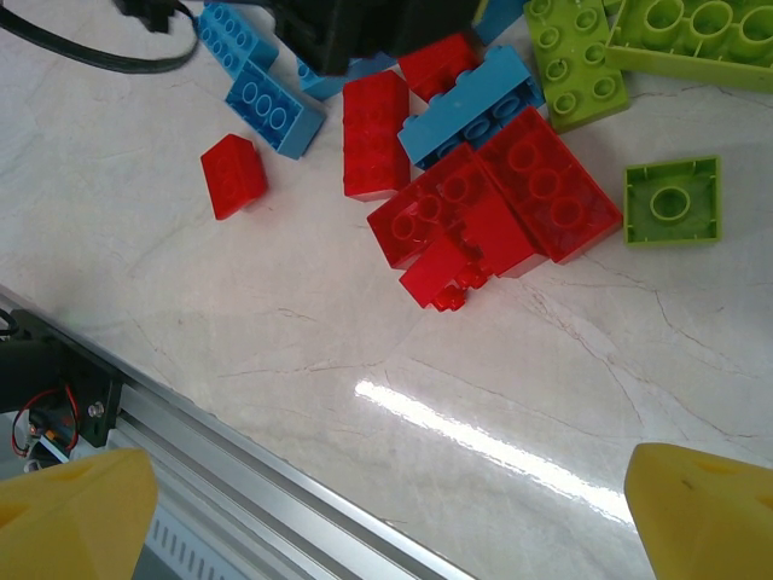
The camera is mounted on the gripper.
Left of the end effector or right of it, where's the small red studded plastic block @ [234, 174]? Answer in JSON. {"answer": "left"}
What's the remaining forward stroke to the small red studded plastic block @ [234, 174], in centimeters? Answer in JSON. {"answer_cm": 23.6}
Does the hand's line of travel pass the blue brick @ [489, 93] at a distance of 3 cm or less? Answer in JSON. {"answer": false}
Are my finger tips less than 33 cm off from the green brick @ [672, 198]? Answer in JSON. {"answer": true}
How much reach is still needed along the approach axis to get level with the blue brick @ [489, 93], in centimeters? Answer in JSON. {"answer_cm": 15.7}
